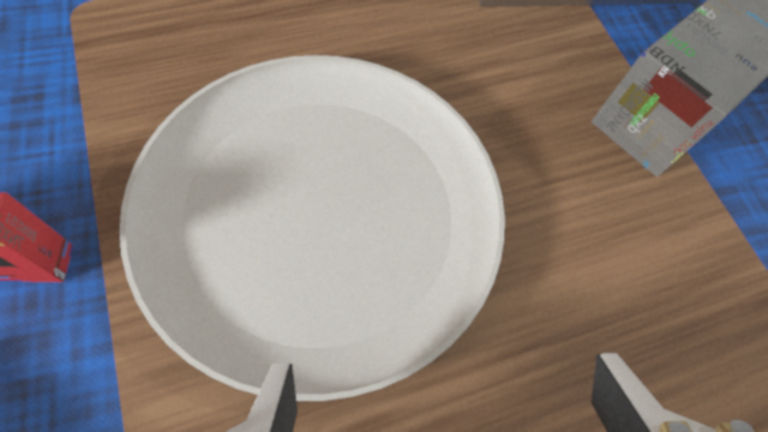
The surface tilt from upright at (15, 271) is 0°.
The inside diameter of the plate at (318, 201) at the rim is 6.3 inches.
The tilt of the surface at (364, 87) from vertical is 65°.
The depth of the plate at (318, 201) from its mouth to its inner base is 0.5 inches.
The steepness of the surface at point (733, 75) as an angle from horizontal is 0°.
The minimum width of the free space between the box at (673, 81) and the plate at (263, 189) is 2.8 inches.
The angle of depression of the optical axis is 64°.
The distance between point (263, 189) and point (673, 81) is 7.3 inches.
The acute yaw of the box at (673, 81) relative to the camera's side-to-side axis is 41°.
